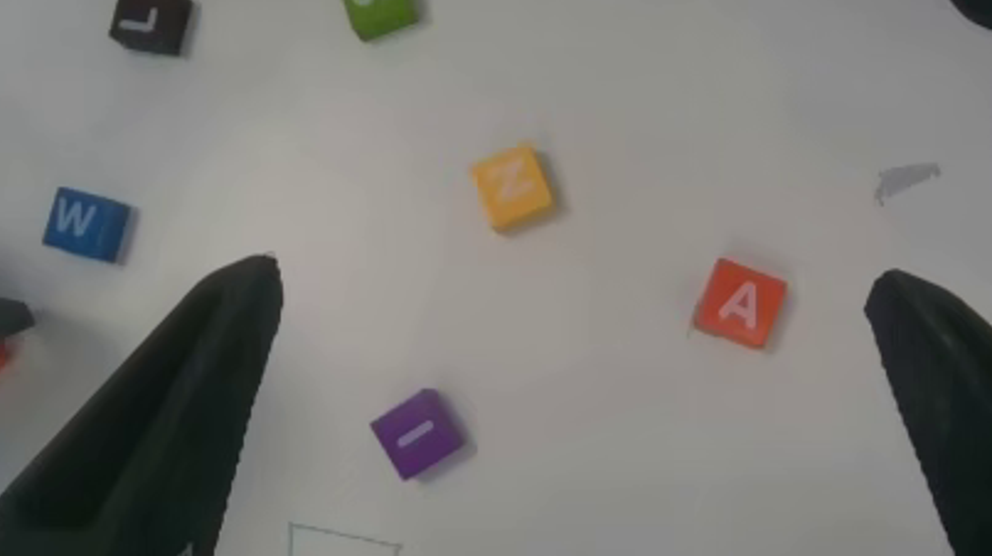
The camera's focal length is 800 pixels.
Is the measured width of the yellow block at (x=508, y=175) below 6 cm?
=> Yes
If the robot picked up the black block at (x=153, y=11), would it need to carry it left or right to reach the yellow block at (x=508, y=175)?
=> Right
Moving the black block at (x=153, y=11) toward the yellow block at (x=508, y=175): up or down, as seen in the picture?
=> Down
